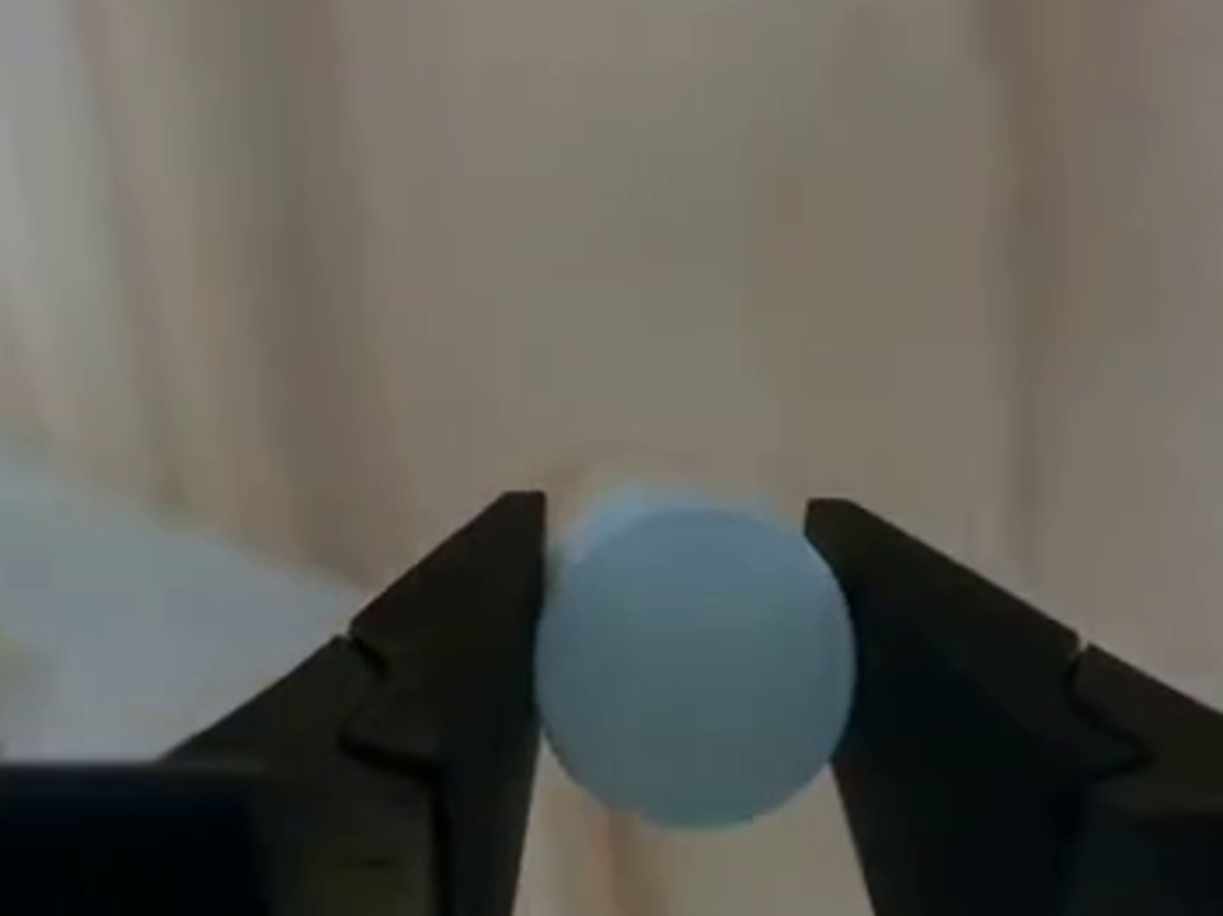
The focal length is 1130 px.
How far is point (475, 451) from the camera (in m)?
0.21
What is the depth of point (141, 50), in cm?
20.5
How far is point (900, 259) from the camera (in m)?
0.19
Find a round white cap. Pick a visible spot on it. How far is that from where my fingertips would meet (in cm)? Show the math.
Where the fingertips would meet: at (697, 562), depth ≈ 11.0 cm
Round white cap: at (688, 666), depth ≈ 8.6 cm
Ahead = object depth - fingertip depth = 8.6 - 11.0 = -2.4 cm
Right of the fingertips ≈ -0.3 cm
Down from the fingertips ≈ 0.4 cm
Total distance = sqrt(ahead^2 + right^2 + down^2) = sqrt((-2.4)^2 + (-0.3)^2 + 0.4^2) = 2.5 cm
